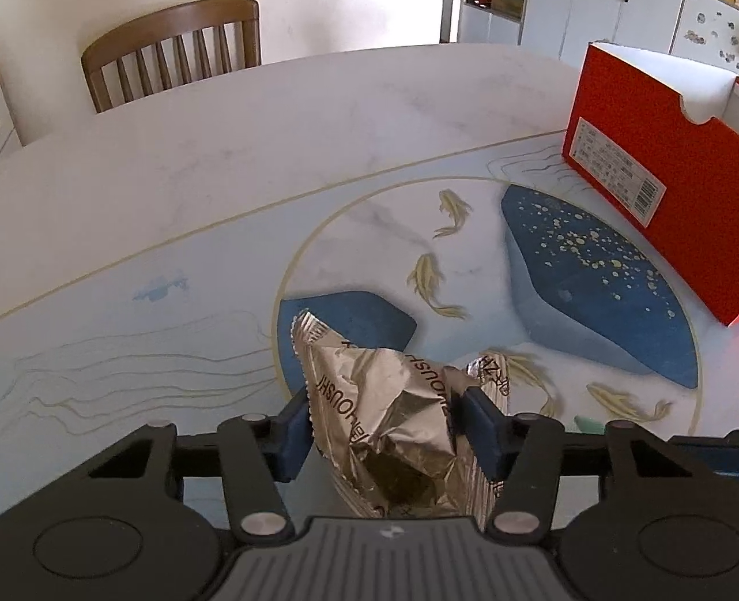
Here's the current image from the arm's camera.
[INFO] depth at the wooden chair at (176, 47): 33.8 inches.
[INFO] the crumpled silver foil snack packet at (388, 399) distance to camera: 5.4 inches.
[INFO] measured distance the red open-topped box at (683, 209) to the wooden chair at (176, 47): 43.1 inches.
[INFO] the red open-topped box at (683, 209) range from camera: 9.1 inches.
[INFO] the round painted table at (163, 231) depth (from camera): 10.6 inches.
